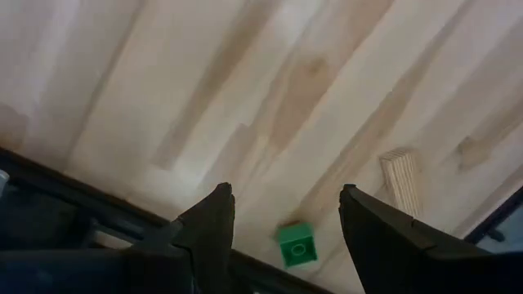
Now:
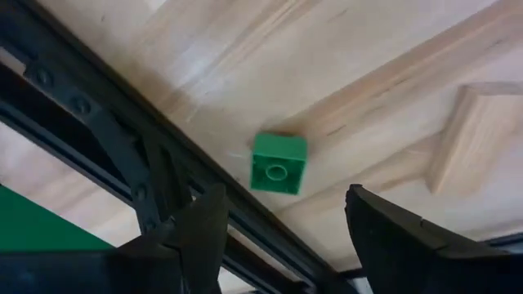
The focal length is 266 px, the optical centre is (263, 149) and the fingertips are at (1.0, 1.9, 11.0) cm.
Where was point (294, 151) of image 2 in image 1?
[303, 231]
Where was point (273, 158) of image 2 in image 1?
[293, 241]
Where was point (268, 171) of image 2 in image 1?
[293, 250]
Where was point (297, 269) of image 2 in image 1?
out of view
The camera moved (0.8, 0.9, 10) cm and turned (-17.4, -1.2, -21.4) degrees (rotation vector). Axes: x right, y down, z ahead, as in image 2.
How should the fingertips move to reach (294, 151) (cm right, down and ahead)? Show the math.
Match in image 1: (303, 231)
Lens distortion: small
Corrected for the turn = (303, 231) rotated by (17.4, 1.2, 21.4) degrees = (290, 159)
Shift in y = 159 − 151 = 8 px, too small to triangulate
Depth ≈ 16.0 cm
Right of the camera = (x − centre x) × depth / focal length = (294 − 263) × 16.0 / 266 = 1.9 cm
Down from the camera = (y − centre y) × depth / focal length = (151 − 149) × 16.0 / 266 = 0.1 cm
From the fingertips = (right, down, depth) − fingertips = (1.9, 0.1, 16.0) − (1.0, 1.9, 11.0) = (0.9, -1.8, 5.0) cm
Between the fingers? no
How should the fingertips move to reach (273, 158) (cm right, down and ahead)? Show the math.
Match in image 1: (293, 241)
Lens distortion: small
Corrected for the turn = (293, 241) rotated by (17.4, 1.2, 21.4) degrees = (277, 164)
Shift in y = 164 − 158 = 6 px, too small to triangulate
Depth ≈ 16.8 cm
Right of the camera = (x − centre x) × depth / focal length = (273 − 263) × 16.8 / 266 = 0.6 cm
Down from the camera = (y − centre y) × depth / focal length = (158 − 149) × 16.8 / 266 = 0.6 cm
From the fingertips = (right, down, depth) − fingertips = (0.6, 0.6, 16.8) − (1.0, 1.9, 11.0) = (-0.4, -1.3, 5.8) cm
Between the fingers? no
